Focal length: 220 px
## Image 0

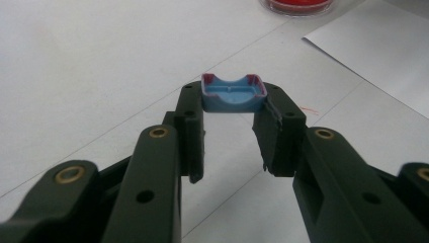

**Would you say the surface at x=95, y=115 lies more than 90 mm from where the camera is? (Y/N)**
Y

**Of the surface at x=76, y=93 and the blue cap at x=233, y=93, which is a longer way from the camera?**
the surface at x=76, y=93

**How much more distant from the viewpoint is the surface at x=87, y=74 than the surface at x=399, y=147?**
57 mm

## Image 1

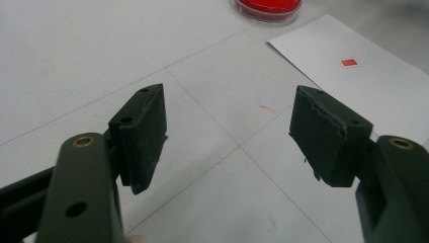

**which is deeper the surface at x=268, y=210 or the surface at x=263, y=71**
the surface at x=263, y=71

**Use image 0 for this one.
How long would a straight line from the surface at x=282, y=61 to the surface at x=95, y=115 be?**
161 mm

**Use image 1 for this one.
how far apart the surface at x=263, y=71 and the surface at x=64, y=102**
160 mm

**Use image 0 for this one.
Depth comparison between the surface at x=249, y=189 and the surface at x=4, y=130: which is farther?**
the surface at x=4, y=130

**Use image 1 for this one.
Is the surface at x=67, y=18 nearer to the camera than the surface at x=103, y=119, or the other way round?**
the surface at x=103, y=119

